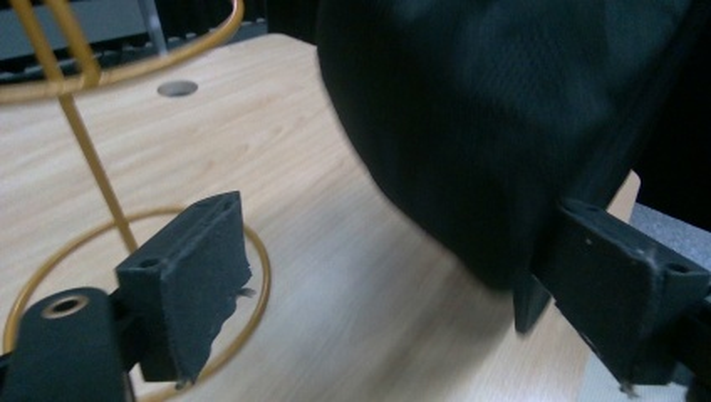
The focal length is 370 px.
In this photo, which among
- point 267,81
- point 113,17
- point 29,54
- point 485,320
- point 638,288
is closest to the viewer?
point 638,288

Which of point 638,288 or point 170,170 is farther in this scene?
point 170,170

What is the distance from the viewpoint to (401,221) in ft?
1.05

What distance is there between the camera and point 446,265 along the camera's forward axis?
0.941 feet

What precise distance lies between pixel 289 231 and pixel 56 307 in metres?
0.24

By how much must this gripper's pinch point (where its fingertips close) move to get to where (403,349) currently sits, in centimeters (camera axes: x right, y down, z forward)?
(2.1, 8.7, 11.9)

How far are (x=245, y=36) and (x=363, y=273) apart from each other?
246.4cm

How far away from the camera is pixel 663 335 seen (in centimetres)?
6.4

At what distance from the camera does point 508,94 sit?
0.10 meters

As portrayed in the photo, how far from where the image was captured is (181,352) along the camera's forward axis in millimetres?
68

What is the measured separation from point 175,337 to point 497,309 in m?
0.24

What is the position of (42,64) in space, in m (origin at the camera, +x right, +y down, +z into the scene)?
(-0.128, -0.056, 0.148)

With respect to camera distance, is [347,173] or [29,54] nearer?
[347,173]

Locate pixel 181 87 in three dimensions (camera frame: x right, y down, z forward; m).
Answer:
(-0.228, -0.149, 0.475)

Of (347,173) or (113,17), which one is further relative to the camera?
(113,17)

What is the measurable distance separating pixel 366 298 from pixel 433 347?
5.5 cm

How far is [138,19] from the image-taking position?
1.56 metres

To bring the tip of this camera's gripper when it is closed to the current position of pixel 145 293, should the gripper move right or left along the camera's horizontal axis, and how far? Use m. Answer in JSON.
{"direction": "left", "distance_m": 0.047}

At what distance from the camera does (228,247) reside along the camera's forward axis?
0.09 m

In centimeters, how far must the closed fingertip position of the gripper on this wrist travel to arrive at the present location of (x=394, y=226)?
20.4

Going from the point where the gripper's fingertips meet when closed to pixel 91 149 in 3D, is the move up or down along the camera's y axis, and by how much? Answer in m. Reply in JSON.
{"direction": "up", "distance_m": 0.033}

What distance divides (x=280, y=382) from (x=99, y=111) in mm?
388

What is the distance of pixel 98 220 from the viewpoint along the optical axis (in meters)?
0.29

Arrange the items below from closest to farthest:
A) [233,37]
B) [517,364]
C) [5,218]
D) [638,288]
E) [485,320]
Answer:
1. [638,288]
2. [517,364]
3. [485,320]
4. [5,218]
5. [233,37]

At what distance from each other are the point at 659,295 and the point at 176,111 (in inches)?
18.55

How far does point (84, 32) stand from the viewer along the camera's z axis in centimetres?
144.5

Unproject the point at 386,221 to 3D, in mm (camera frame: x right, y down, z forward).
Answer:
(27, 18, 318)
